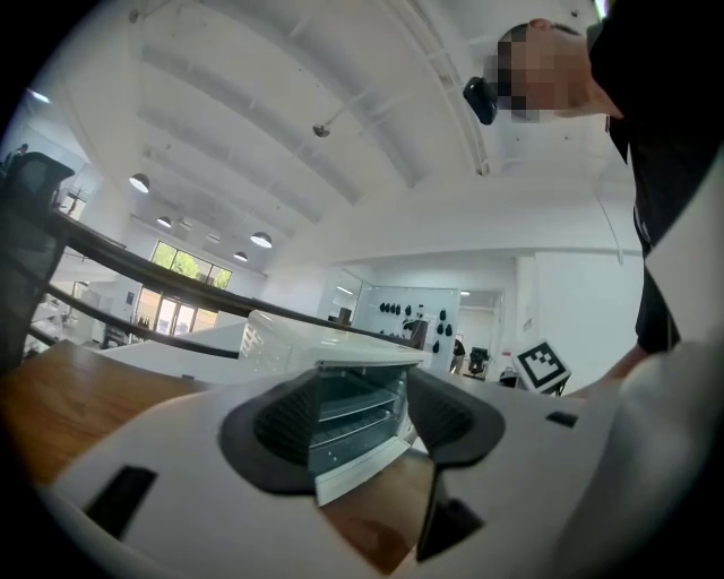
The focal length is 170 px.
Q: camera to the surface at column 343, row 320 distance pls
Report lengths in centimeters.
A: 280.8 cm
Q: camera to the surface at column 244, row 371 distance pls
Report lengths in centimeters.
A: 24.5 cm
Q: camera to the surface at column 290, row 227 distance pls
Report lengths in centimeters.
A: 481.3 cm
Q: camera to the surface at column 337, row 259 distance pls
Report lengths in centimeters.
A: 331.3 cm
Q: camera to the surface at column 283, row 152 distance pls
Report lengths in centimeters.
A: 251.2 cm
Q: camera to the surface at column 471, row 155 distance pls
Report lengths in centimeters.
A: 167.1 cm
